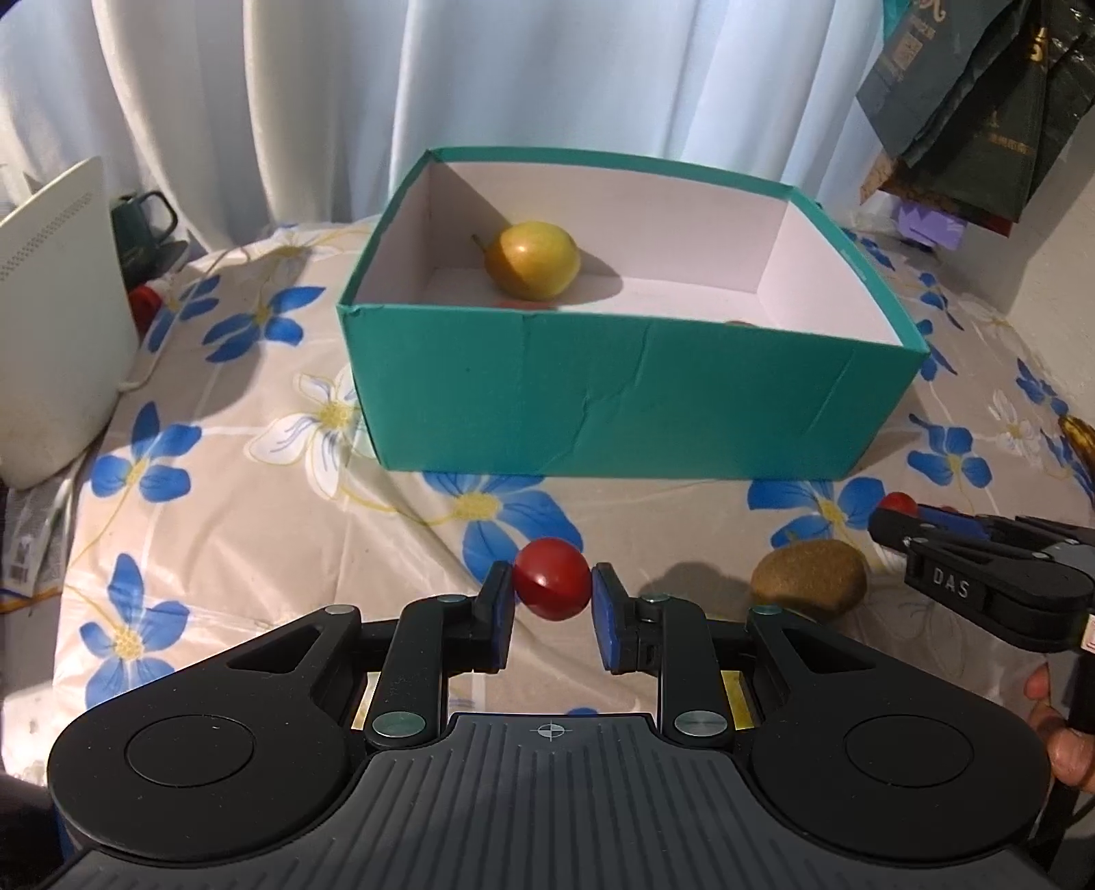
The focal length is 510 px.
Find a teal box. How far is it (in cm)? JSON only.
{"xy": [616, 411], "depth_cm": 23.4}
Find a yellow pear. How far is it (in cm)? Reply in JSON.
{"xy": [534, 259], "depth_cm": 33.4}
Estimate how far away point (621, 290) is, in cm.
39.1
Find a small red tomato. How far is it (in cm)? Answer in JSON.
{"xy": [551, 582], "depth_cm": 13.0}
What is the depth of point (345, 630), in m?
0.084
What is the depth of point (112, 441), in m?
0.266
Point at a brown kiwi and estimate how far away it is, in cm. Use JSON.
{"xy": [808, 579], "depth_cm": 21.1}
